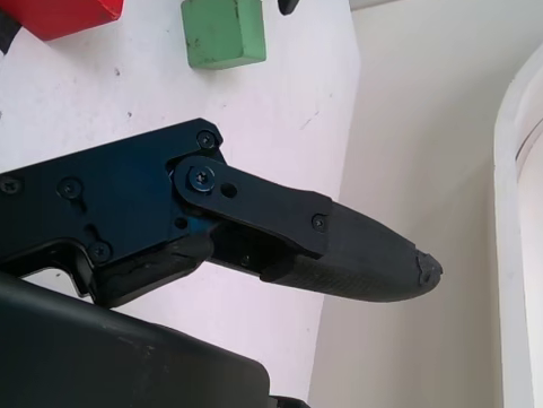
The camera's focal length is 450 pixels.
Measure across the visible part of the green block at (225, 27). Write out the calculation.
True size ≈ 6.4 cm
Edges: (185, 34), (263, 22)
Size in pixels = √((263 − 185)² + (34 − 22)²) = 79 px
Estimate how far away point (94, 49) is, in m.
0.261
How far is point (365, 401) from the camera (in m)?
0.829
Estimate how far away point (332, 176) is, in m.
0.761
